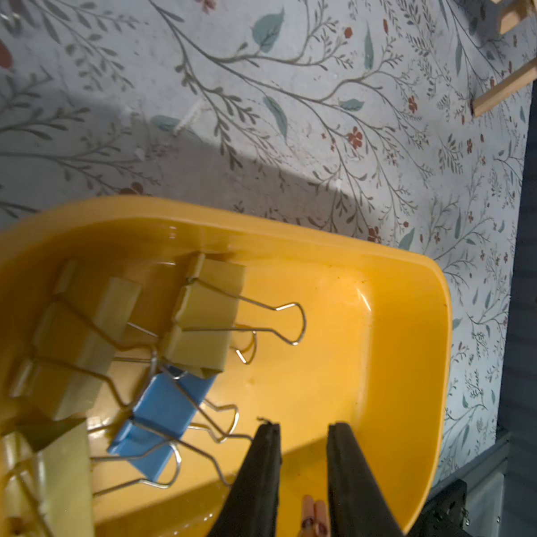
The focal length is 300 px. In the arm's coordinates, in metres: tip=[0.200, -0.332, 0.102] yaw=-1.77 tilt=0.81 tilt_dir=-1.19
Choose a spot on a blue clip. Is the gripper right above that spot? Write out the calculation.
Blue clip: at (164, 409)
Spot straight below the gripper: (214, 377)
Gap right in the picture: about -0.020 m
Gap up in the picture: about -0.010 m
Picture right, in the arm's axes = (cos(yaw), sin(yaw)) = (cos(-1.77), sin(-1.77)) = (-0.198, -0.980)
Picture up, in the arm's axes = (-sin(yaw), cos(yaw)) = (0.980, -0.198)
Move = gap right * picture right + gap up * picture up = -0.020 * (-0.198, -0.980) + (-0.010) * (0.980, -0.198) = (-0.006, 0.022) m
Target = tip + move = (0.200, -0.332) + (-0.006, 0.022) = (0.194, -0.310) m
Distance to move = sqrt((-0.006)^2 + 0.022^2) = 0.023 m
Lined up (within 0.02 m)? 0.023 >= 0.02, so no
